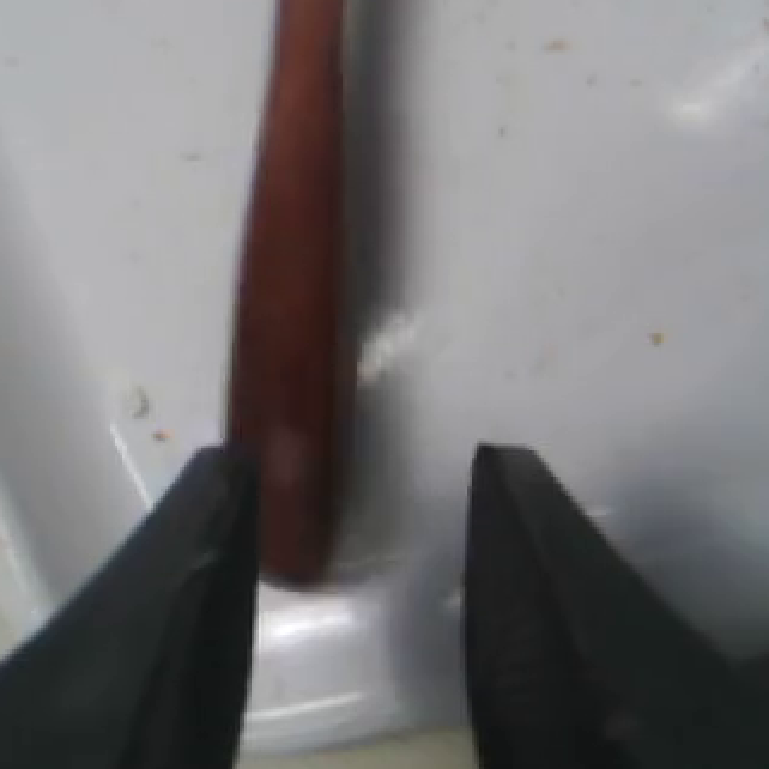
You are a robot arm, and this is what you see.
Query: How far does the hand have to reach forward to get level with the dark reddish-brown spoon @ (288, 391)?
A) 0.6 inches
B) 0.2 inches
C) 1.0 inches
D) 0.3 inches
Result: C
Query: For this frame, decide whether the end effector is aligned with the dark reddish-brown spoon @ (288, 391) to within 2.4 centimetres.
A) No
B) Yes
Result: B
